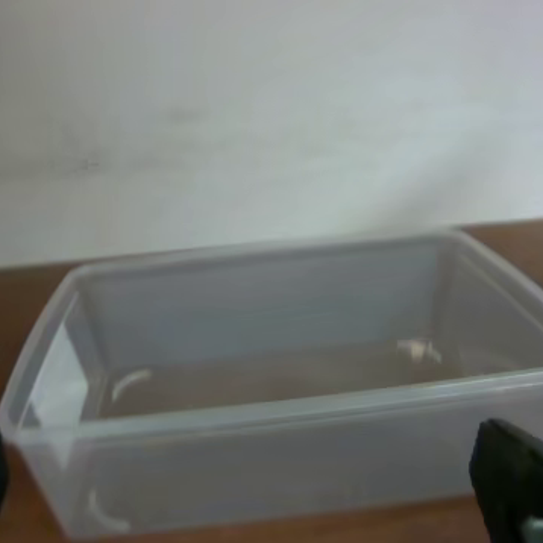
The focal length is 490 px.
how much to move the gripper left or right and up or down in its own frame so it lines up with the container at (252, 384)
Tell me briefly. It's 0.8 centimetres right and 18.4 centimetres down.
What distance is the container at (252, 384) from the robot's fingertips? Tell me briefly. Around 31.0 centimetres, I'd say.
